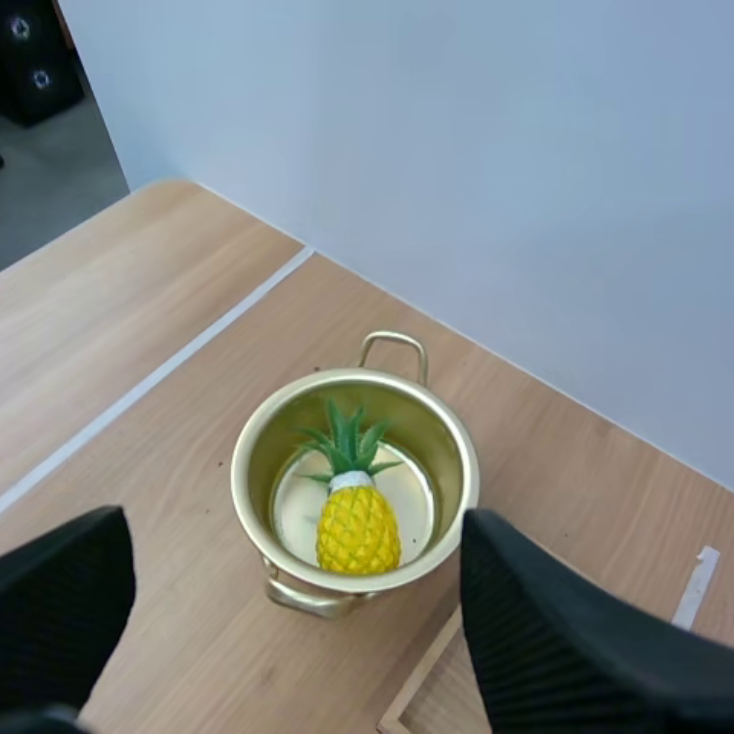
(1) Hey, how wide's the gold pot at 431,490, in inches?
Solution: 6.4 in
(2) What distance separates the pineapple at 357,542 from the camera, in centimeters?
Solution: 38.1 cm
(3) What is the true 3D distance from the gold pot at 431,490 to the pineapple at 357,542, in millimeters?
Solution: 94 mm
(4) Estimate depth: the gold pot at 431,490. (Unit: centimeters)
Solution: 45.4 cm
